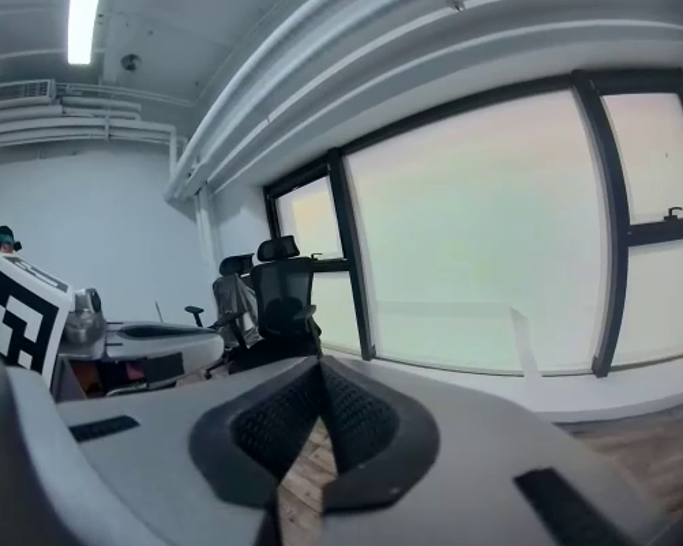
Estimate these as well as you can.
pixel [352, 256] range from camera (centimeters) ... 154.1
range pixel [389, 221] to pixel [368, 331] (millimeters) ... 883
